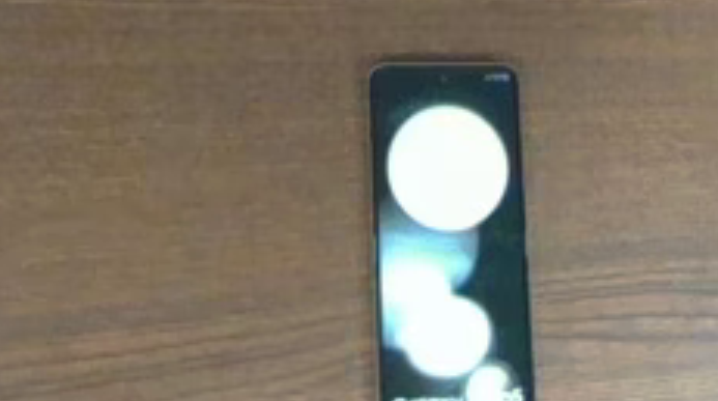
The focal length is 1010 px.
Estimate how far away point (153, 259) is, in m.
0.431
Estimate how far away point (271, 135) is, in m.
0.453
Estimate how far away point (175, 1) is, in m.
0.454
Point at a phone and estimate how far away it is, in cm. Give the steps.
Location: (455, 331)
Endpoints: (378, 251), (524, 246)
Size in pixels = √((524 − 378)² + (251 − 246)²) = 146 px
True size ≈ 6.7 cm
Depth = focal length × true size ÷ size in pixels = 1010 × 6.7 ÷ 146 = 46.3 cm
